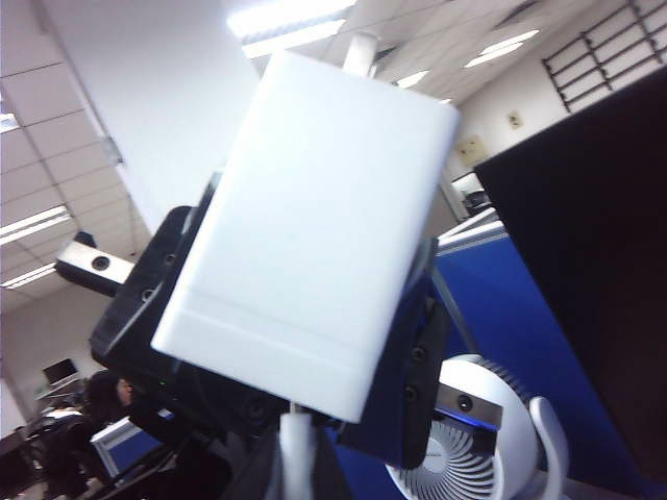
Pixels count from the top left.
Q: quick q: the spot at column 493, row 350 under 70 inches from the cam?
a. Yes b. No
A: a. Yes
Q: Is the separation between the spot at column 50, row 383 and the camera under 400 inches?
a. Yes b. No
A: a. Yes
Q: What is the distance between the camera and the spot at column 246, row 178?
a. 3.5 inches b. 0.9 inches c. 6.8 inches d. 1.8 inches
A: a. 3.5 inches
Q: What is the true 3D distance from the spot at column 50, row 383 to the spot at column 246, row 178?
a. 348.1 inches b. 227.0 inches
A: b. 227.0 inches
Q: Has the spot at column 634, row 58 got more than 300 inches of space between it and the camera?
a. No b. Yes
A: a. No
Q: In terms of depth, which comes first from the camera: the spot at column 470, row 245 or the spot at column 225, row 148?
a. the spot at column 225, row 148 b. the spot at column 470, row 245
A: b. the spot at column 470, row 245
